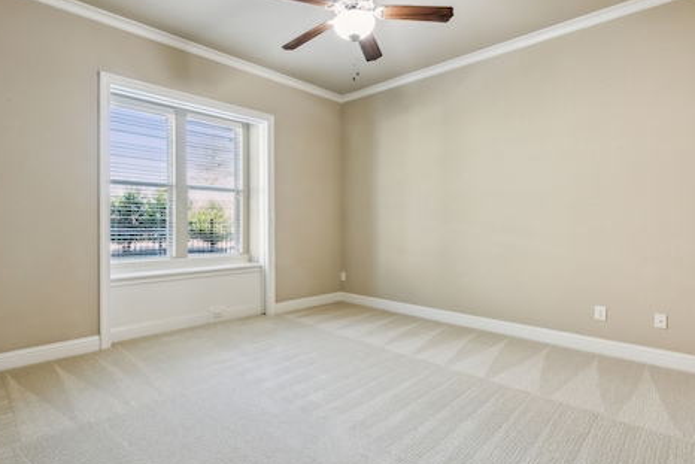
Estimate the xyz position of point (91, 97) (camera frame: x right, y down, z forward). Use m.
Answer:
(-2.19, -1.15, 3.02)

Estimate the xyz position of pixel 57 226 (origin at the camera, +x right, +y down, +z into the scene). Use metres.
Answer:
(-2.36, -0.05, 2.85)

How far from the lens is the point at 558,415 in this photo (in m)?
2.36

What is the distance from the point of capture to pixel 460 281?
14.2ft

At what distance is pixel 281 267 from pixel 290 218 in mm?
627

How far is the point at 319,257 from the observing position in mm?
5124

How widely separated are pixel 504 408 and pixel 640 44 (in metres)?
3.07

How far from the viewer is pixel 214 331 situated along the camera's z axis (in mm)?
3729

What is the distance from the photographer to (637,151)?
331 centimetres

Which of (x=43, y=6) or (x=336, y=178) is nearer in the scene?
(x=43, y=6)

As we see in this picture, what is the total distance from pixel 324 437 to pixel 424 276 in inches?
112

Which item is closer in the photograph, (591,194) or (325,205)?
(591,194)

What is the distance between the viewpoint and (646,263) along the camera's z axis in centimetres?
329

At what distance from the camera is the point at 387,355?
3255mm

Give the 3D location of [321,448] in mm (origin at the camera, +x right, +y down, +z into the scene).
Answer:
(-143, 1087, 1902)

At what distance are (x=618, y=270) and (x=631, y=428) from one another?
5.11 feet

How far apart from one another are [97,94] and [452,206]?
368 centimetres

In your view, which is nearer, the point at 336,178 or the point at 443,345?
the point at 443,345

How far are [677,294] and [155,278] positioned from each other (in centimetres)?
443

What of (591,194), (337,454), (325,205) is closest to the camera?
(337,454)

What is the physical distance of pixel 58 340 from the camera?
9.42 feet

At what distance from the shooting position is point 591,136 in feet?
11.5

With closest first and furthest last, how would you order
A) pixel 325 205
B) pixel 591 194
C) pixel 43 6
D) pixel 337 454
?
pixel 337 454, pixel 43 6, pixel 591 194, pixel 325 205
